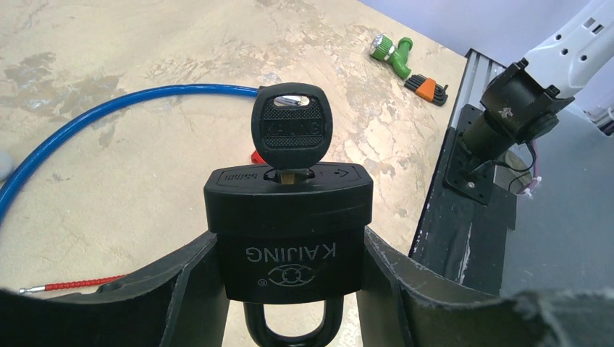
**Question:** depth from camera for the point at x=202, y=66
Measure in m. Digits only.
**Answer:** 0.450

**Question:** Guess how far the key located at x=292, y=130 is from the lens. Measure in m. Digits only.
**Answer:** 0.095

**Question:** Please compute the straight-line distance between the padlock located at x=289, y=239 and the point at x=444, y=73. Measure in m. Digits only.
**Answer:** 0.612

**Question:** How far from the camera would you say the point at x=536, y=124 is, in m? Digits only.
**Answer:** 0.375

